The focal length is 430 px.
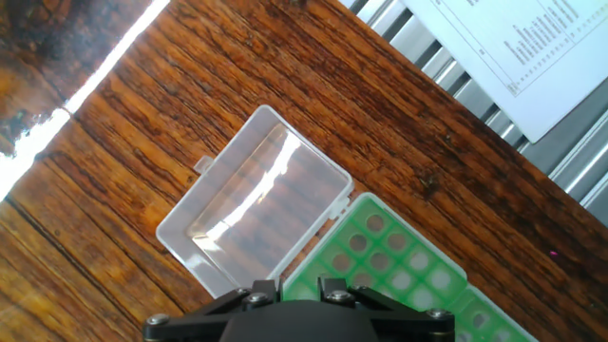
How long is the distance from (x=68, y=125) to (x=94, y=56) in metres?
0.071

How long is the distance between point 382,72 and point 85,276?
0.347m

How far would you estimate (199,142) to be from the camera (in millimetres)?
411

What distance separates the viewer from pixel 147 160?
0.413 metres

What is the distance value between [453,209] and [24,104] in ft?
1.385

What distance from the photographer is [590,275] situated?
0.406 m

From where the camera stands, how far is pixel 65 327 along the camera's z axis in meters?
0.422

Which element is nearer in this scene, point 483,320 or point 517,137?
point 483,320

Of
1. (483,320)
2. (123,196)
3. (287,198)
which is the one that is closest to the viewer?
(483,320)

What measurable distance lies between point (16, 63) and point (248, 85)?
224 mm

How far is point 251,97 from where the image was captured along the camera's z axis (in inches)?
16.04

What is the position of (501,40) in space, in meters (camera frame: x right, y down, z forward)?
(0.179, -0.117, 0.398)

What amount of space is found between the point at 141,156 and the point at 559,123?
0.396 meters

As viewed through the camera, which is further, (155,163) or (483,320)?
(155,163)

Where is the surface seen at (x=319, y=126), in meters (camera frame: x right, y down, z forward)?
(0.012, -0.038, 0.407)

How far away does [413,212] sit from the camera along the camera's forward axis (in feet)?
1.337

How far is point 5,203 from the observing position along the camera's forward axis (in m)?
0.418

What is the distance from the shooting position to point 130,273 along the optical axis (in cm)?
41.8

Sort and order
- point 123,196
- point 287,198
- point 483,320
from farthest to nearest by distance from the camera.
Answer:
point 123,196 > point 287,198 > point 483,320

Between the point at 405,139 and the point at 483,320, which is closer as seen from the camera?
the point at 483,320

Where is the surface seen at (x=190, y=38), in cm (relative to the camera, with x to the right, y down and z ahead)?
(-11.0, -12.1, 40.7)

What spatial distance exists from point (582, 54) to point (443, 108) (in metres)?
0.135

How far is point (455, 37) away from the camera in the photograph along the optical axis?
15.72 inches
